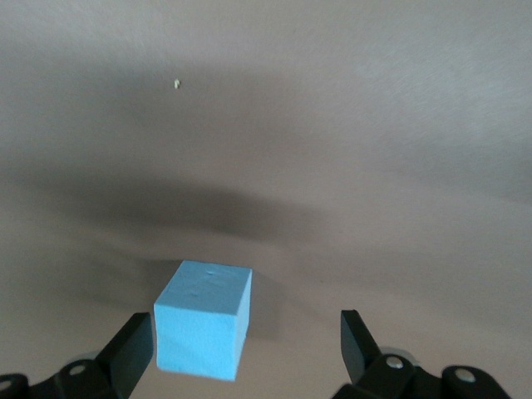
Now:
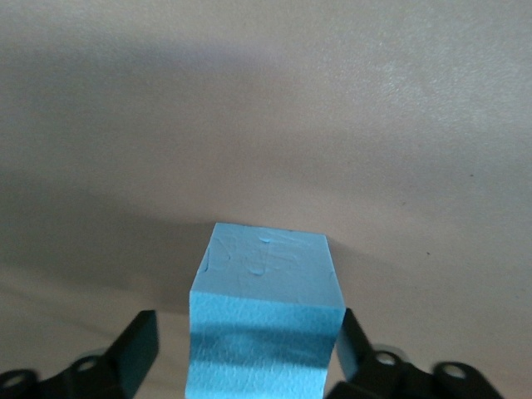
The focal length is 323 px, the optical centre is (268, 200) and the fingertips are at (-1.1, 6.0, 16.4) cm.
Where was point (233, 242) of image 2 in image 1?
[189, 274]
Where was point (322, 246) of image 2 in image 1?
[246, 276]
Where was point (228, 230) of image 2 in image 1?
[188, 266]
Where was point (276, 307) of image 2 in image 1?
[201, 315]
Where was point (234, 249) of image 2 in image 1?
[188, 279]
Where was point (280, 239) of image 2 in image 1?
[220, 272]
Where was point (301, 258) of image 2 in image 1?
[227, 285]
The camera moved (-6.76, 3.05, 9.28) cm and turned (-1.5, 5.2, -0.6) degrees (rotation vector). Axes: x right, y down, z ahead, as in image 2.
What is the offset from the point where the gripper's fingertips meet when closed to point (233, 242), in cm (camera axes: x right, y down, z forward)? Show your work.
Same point in image 1: (189, 274)
Lens distortion: small
Corrected for the turn = (189, 274) rotated by (1.5, -5.2, 0.6) degrees = (157, 266)
Parallax in x = 157 − 233 = -76 px
Pixels from centre = 157 − 268 = -111 px
Depth = (focal length × move right − pixels from centre × move ahead) ÷ parallax = (323 × (-6.76) − (-111) × 9.28) ÷ (-76) = (-2183.48 − (-1030.08)) ÷ (-76) = -1153.4 ÷ (-76) = 15.2 cm
Right of the camera = (x − centre x) × depth ÷ focal length = (233 − 268) × 15.2 ÷ 323 = -1.6 cm
Down from the camera = (y − centre y) × depth ÷ focal length = (242 − 200) × 15.2 ÷ 323 = 2.0 cm
From the fingertips = (right, down, depth) − fingertips = (-1.6, 2.0, 15.2) − (-1.1, 6.0, 16.4) = (-0.5, -4.0, -1.2) cm
Between the fingers? no
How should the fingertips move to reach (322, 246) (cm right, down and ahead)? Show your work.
Same point in image 1: (246, 276)
Lens distortion: small
Corrected for the turn = (246, 276) rotated by (1.5, -5.2, 0.6) degrees = (216, 267)
Parallax in x = 216 − 322 = -106 px
Pixels from centre = 216 − 268 = -52 px
Depth = (focal length × move right − pixels from centre × move ahead) ÷ parallax = (323 × (-6.76) − (-52) × 9.28) ÷ (-106) = (-2183.48 − (-482.56)) ÷ (-106) = -1700.92 ÷ (-106) = 16.0 cm
Right of the camera = (x − centre x) × depth ÷ focal length = (322 − 268) × 16.0 ÷ 323 = 2.7 cm
Down from the camera = (y − centre y) × depth ÷ focal length = (246 − 200) × 16.0 ÷ 323 = 2.3 cm
From the fingertips = (right, down, depth) − fingertips = (2.7, 2.3, 16.0) − (-1.1, 6.0, 16.4) = (3.8, -3.7, -0.4) cm
Between the fingers? no
